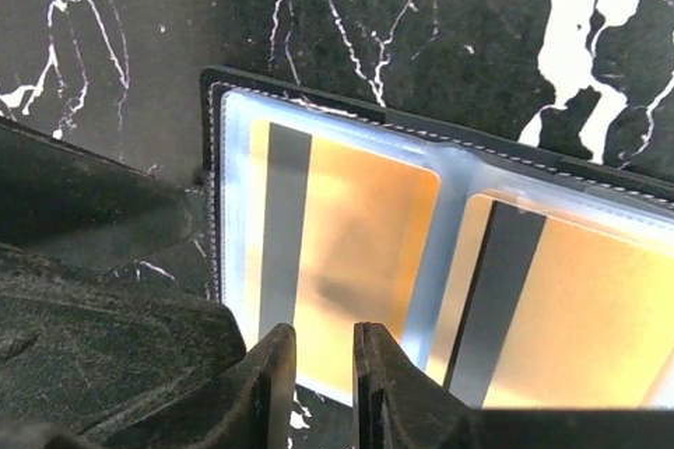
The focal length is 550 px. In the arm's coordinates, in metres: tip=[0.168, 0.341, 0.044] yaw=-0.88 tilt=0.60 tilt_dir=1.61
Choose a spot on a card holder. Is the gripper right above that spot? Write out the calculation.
Card holder: at (537, 283)
Going straight down, the gripper lands at: (352, 301)
Gap right in the picture ≈ 0.050 m
Gap up in the picture ≈ 0.021 m
Picture right, in the arm's axes = (cos(yaw), sin(yaw)) = (cos(-0.88), sin(-0.88)) = (0.637, -0.771)
Picture up, in the arm's axes = (-sin(yaw), cos(yaw)) = (0.771, 0.637)
Move = gap right × picture right + gap up × picture up = 0.050 × (0.637, -0.771) + 0.021 × (0.771, 0.637) = (0.048, -0.025) m
Target = tip + move = (0.168, 0.341) + (0.048, -0.025) = (0.216, 0.316) m
Distance to move = √(0.048² + (-0.025)²) = 0.054 m
Lined up (within 0.02 m)? 0.054 ≥ 0.02, so no
